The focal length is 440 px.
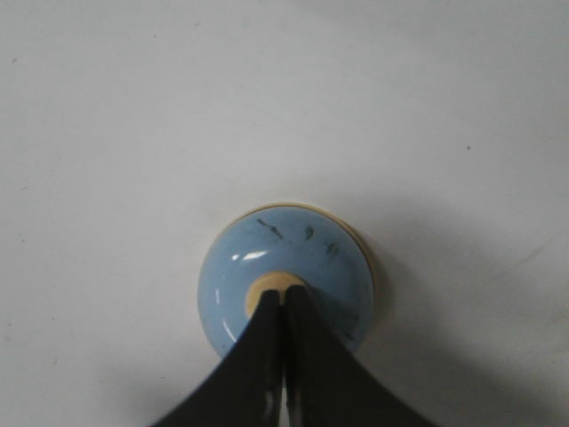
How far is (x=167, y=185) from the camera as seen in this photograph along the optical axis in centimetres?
17.6

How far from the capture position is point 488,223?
0.165 metres

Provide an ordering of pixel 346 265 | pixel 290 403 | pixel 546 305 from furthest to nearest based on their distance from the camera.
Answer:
pixel 546 305 > pixel 346 265 > pixel 290 403

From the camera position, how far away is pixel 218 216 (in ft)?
0.565

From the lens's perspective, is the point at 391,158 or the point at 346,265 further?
the point at 391,158

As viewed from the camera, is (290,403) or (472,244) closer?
(290,403)

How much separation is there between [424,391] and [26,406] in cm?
15.4

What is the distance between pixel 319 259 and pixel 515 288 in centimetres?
7.9

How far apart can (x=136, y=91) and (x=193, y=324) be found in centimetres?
9.6

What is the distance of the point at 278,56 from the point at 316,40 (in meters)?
0.016

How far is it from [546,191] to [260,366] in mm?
138

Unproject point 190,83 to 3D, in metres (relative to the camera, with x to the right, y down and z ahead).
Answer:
(-0.037, -0.049, 0.178)

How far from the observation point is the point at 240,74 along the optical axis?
176 millimetres

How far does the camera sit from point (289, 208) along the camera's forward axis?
149 mm

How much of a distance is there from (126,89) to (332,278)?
114 mm

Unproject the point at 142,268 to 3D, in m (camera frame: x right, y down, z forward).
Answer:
(-0.055, 0.026, 0.174)

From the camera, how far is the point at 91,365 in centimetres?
17.3

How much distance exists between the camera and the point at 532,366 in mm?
161

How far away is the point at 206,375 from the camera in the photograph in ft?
0.556

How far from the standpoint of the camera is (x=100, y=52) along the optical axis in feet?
0.596

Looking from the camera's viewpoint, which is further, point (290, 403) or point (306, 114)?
point (306, 114)

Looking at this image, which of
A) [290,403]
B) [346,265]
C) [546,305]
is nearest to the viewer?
[290,403]

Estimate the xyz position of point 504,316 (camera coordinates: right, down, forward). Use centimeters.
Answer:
(8.2, 4.1, 16.2)
